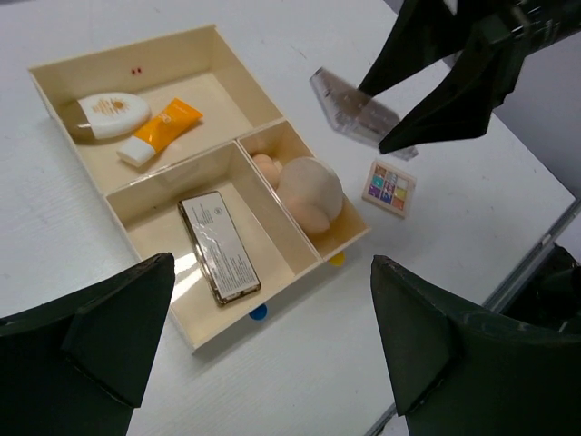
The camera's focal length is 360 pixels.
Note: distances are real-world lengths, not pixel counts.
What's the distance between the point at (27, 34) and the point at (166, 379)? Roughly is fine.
47cm
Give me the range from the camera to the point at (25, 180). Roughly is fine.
39cm
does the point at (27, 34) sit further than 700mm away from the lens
no
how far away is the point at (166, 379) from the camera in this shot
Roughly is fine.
35cm
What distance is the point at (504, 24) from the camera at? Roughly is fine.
19cm
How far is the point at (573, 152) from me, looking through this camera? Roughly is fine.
64cm
